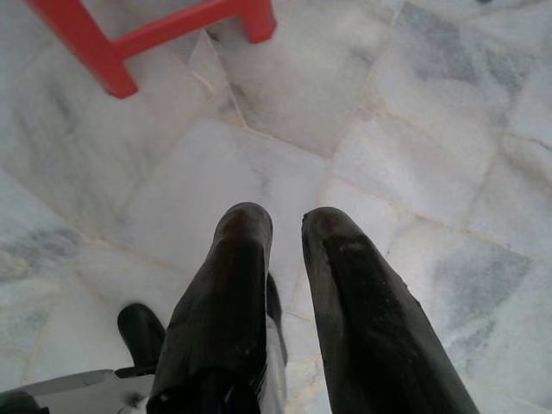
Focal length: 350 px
How far is the spot at (124, 319) from me, looking through this camera? Answer: 63.8 cm
How far is the spot at (461, 297) from me, looking through this camera? Answer: 65.4 cm
How far is the spot at (82, 319) from me, looking through this camera? Answer: 65.7 cm
How far is the spot at (474, 154) from me, looking through this camera? Answer: 66.0 cm
